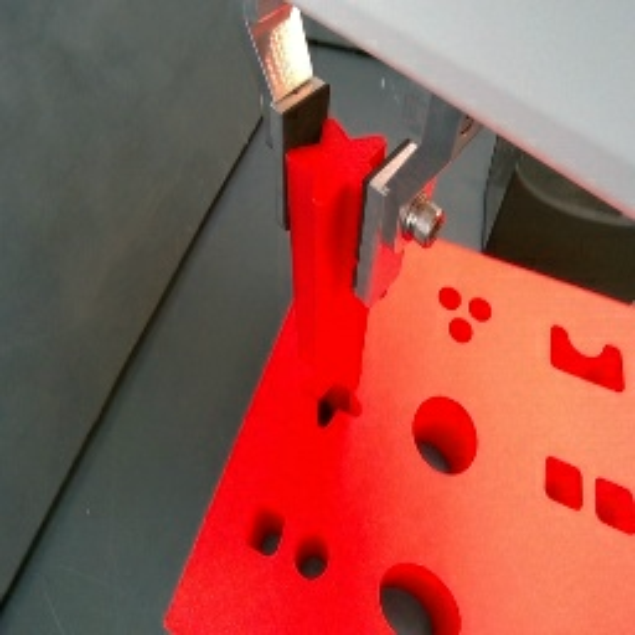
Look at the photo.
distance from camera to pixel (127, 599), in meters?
0.225
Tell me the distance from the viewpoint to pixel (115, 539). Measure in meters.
0.241
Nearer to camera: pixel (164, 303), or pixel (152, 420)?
pixel (152, 420)
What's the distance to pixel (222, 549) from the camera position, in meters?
0.191
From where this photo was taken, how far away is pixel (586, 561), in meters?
0.185
